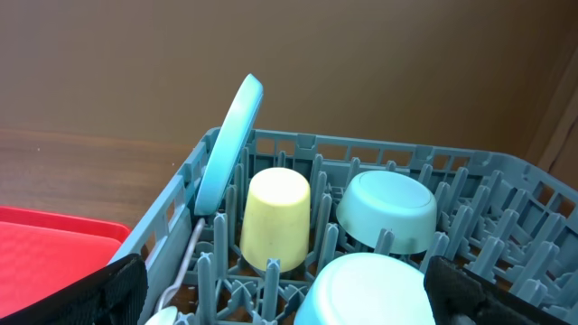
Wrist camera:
the surface at x=312, y=35 camera depth (mm): 536
the surface at x=390, y=133 camera depth (mm): 613
the surface at x=167, y=13 camera depth (mm): 524
